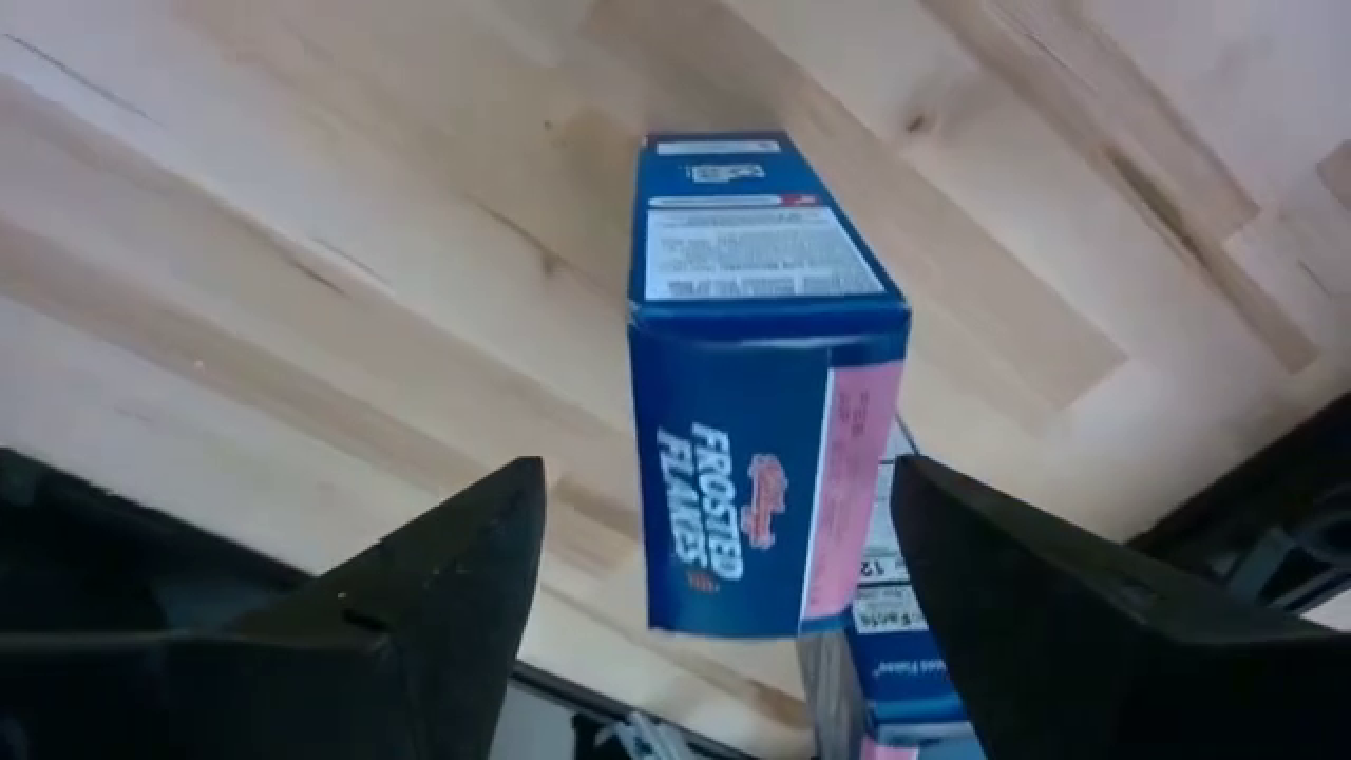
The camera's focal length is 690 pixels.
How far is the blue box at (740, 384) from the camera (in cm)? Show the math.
Physical span ≈ 4.2 cm
Edges: (632, 384), (900, 384)
Apparent span = 900 - 632 = 268 px
Distance = focal length · physical span / apparent span = 690 · 4.2 / 268 = 10.8 cm
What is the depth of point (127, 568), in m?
0.281
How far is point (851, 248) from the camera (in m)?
0.120
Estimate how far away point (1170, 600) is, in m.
0.063
